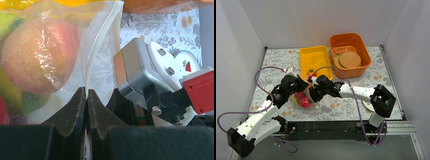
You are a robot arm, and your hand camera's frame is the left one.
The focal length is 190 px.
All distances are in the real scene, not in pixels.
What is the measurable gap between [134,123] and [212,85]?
75mm

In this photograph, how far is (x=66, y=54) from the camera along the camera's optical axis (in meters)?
0.16

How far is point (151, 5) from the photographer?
382 millimetres

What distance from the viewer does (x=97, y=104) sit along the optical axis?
10.7 centimetres

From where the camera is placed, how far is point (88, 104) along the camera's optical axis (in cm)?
11.0

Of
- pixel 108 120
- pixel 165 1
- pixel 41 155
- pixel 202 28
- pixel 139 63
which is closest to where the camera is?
pixel 41 155

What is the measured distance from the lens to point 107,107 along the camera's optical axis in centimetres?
19.3

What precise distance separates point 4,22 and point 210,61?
74.1cm

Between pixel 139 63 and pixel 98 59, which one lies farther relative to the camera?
pixel 98 59

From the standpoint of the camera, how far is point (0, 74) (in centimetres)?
18.4

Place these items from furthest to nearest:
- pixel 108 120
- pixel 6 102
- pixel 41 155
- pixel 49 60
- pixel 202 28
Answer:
pixel 202 28, pixel 6 102, pixel 49 60, pixel 108 120, pixel 41 155

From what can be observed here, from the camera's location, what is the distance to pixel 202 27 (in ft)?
2.45

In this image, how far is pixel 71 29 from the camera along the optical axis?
6.73 inches

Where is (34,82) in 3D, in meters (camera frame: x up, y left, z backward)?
(-0.002, 0.065, -0.165)

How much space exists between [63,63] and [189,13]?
631 millimetres

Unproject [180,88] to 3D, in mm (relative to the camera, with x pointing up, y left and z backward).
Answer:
(-5, -41, -112)

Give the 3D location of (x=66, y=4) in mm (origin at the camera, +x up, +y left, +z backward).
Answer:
(141, 74, -341)

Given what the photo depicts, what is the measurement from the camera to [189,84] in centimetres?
10.3

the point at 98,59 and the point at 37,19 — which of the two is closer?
the point at 37,19

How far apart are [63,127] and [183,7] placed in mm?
425

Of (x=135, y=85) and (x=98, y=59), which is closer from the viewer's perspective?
(x=135, y=85)

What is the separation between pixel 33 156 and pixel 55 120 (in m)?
0.05

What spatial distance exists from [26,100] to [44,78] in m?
0.04
